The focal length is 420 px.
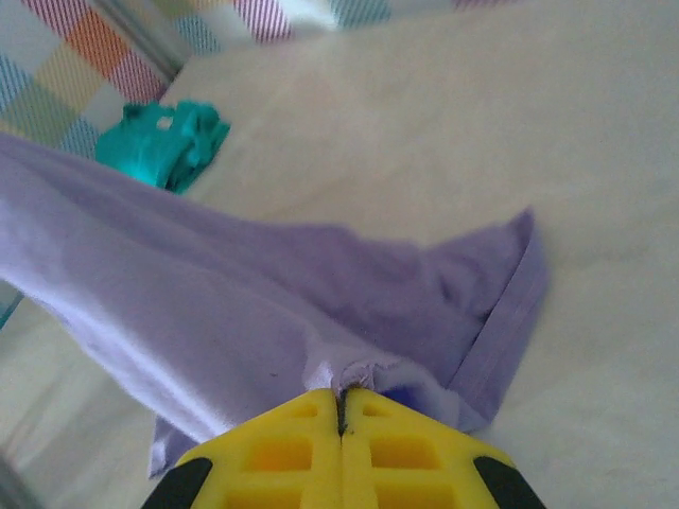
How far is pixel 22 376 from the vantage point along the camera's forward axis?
1.839 ft

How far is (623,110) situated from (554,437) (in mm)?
269

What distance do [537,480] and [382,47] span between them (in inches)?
20.07

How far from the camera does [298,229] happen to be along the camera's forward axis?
1.317ft

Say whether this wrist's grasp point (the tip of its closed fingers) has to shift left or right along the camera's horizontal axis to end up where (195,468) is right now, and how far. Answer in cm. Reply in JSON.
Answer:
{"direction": "left", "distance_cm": 2.2}

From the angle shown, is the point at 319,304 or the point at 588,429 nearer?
the point at 588,429

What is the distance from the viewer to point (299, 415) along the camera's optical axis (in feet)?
0.259

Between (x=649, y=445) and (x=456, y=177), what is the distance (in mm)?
246

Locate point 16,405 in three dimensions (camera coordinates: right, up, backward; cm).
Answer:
(-41.3, -19.4, -53.6)

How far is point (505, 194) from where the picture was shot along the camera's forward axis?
14.02 inches

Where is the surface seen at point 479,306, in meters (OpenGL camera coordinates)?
(0.107, -0.038, -0.309)

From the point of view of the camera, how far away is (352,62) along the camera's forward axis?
560mm

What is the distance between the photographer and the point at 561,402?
265 millimetres

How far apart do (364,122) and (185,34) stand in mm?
497

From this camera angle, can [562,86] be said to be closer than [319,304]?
No

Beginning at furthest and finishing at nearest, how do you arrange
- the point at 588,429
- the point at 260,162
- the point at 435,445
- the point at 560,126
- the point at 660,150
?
1. the point at 260,162
2. the point at 560,126
3. the point at 660,150
4. the point at 588,429
5. the point at 435,445

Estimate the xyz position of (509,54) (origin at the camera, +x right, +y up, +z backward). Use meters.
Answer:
(0.183, 0.211, -0.433)

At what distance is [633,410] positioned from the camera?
9.70 inches

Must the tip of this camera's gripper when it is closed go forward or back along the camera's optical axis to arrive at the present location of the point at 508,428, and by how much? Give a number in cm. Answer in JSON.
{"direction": "forward", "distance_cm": 17.9}

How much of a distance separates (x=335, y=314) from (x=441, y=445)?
0.275 metres

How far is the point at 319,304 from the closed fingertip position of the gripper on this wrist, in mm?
254

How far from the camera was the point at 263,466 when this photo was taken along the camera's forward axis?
0.072 m

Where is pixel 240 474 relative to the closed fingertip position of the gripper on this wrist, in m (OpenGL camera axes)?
(-0.015, 0.003, 0.033)

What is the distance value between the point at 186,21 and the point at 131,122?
0.712ft

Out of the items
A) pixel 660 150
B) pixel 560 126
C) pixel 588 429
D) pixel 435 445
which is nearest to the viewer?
pixel 435 445

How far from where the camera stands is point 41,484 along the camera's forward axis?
445 millimetres

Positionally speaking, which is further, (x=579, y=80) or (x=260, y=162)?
(x=260, y=162)
